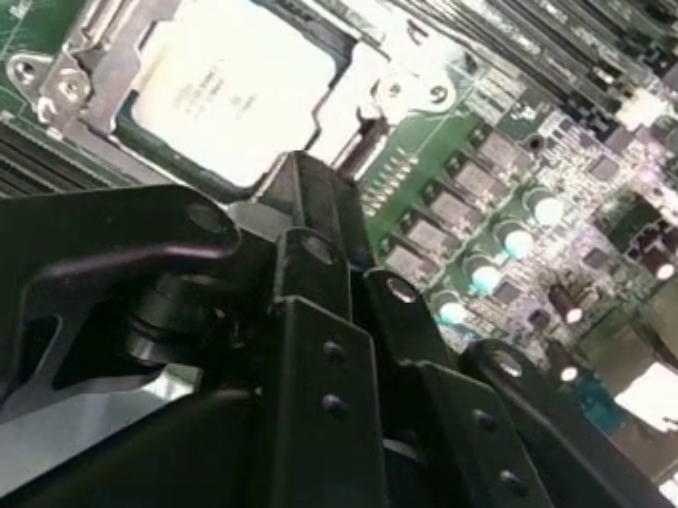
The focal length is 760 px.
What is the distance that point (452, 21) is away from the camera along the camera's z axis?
0.199 meters

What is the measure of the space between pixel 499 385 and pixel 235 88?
0.112 m

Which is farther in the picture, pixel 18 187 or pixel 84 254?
pixel 18 187

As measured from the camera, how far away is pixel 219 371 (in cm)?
11.1

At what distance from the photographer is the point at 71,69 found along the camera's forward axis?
19.0 centimetres

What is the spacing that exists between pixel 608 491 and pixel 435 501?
2.8 cm

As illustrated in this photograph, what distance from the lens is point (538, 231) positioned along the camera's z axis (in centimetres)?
23.3

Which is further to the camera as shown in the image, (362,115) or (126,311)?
(362,115)

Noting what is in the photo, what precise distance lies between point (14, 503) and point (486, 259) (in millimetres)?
184

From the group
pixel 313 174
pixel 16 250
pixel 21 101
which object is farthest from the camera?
pixel 21 101

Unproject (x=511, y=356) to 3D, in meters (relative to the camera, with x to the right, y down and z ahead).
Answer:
(0.027, 0.016, 0.124)

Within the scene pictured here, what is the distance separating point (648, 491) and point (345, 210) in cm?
7.2

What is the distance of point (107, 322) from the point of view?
0.106 m

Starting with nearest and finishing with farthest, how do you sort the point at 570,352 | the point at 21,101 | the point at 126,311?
1. the point at 126,311
2. the point at 21,101
3. the point at 570,352

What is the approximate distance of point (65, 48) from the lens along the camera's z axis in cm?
18.7

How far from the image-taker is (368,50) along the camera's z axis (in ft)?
0.639

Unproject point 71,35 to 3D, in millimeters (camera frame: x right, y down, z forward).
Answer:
(-68, -56, 186)

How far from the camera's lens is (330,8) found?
0.192 metres

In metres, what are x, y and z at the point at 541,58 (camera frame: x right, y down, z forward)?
(0.054, -0.052, 0.206)

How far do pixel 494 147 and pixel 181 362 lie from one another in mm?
129

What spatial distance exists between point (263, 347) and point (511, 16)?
0.138m

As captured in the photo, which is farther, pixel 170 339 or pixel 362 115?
pixel 362 115

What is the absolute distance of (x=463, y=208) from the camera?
0.220 m
